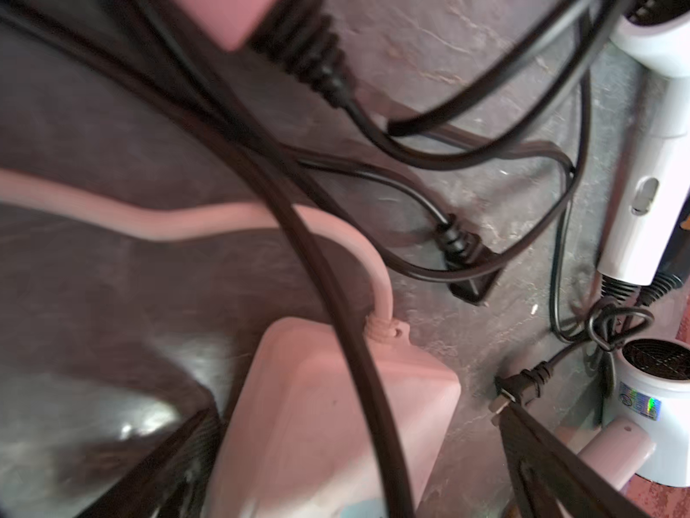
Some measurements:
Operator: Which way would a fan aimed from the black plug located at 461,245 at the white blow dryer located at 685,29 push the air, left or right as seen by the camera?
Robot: right
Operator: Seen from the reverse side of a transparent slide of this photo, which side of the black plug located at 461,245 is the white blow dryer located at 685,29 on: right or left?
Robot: left
